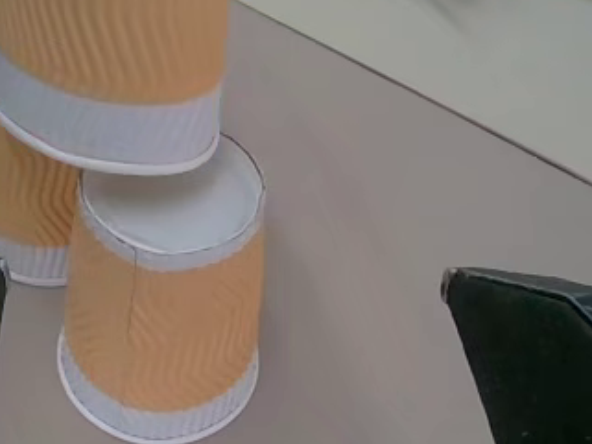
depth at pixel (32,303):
253 mm
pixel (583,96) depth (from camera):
418 mm
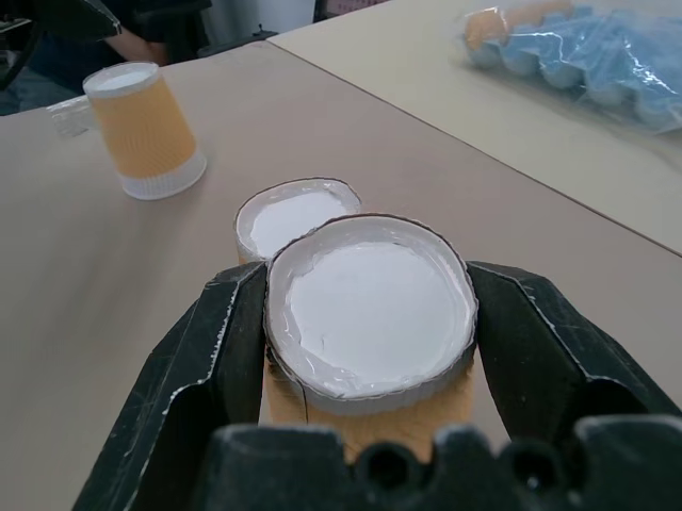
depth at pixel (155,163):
330 mm
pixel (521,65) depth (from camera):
394 mm
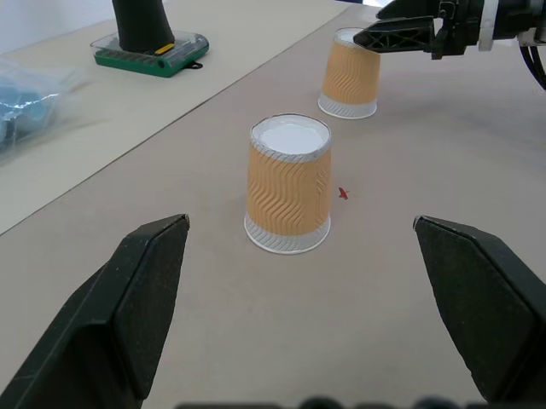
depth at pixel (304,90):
438 mm
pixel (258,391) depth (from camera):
182 mm
